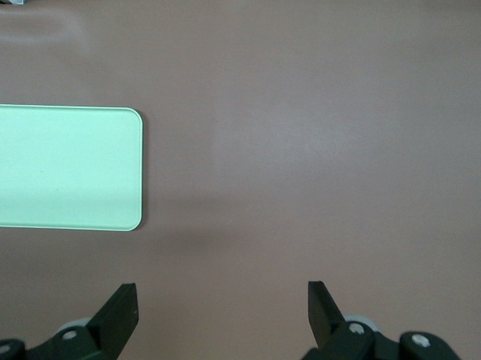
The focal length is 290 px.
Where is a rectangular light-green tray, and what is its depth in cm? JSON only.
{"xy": [71, 160], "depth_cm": 62.9}
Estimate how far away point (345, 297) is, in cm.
63.9
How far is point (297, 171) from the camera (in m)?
0.62
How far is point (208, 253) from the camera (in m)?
0.64
